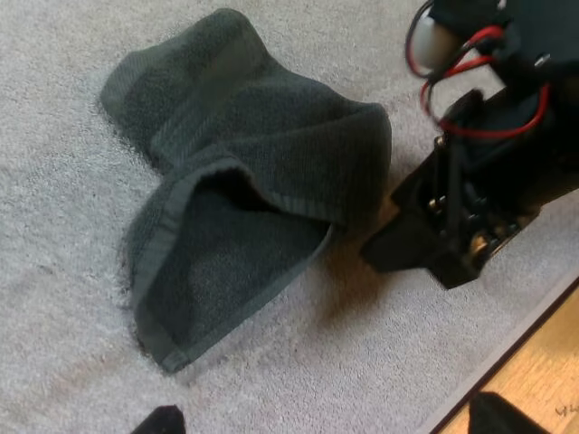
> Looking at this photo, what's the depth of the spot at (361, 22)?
18.1 inches from the camera.
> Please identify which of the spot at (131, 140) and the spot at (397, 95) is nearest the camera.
The spot at (131, 140) is in front.
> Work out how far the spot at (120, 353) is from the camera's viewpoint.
Somewhere near 11.7 inches.
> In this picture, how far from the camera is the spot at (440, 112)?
The depth is 17.6 inches.
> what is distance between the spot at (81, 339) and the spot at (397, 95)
About 11.5 inches, straight-line.
